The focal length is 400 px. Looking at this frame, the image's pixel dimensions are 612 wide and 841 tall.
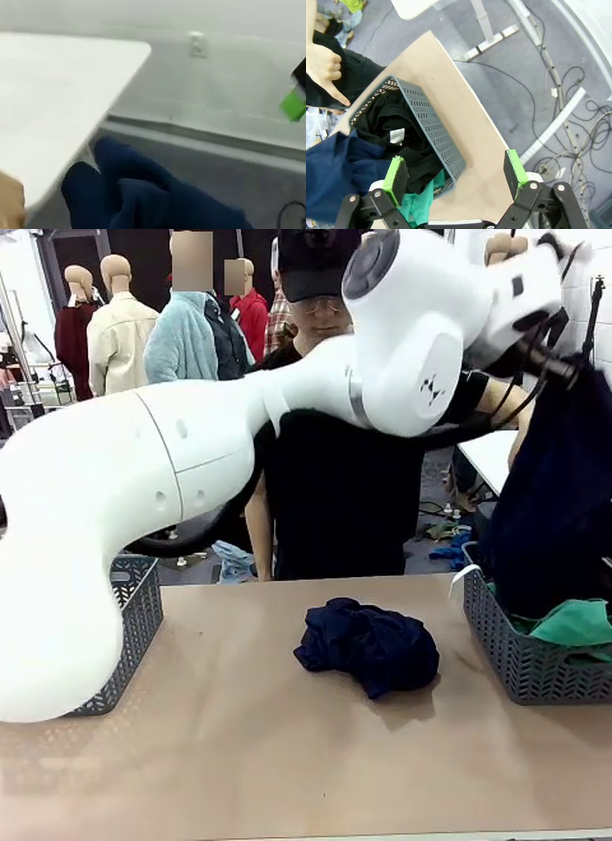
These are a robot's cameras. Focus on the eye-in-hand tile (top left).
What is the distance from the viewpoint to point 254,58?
154.6 centimetres

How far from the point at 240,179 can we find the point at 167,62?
62.1 cm

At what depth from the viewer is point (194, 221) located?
15.4 cm

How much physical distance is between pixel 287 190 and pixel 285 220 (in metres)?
0.15

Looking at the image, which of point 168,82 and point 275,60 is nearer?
point 275,60

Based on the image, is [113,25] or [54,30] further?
[54,30]

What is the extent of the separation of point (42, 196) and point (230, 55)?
41.94 inches

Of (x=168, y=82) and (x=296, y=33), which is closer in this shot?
(x=296, y=33)

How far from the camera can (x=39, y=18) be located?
73.91 inches

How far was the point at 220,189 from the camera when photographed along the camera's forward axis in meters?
1.77

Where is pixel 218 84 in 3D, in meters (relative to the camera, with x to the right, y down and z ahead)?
(0.286, -0.129, 1.719)

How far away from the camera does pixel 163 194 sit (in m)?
0.15

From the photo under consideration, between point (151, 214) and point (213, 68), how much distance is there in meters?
1.56

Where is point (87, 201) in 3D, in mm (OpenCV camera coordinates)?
(-24, 32, 144)

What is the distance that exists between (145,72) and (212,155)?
1.677ft

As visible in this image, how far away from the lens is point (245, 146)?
188.9cm

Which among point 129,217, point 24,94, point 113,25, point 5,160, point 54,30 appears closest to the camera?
point 129,217

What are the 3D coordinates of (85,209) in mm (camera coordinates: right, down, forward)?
(-24, 35, 143)

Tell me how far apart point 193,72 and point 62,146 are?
989 mm

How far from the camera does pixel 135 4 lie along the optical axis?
160.4 centimetres

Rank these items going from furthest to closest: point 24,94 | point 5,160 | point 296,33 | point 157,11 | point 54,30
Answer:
point 54,30, point 157,11, point 296,33, point 24,94, point 5,160

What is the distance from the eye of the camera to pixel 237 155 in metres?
1.89

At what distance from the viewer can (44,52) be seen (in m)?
1.16
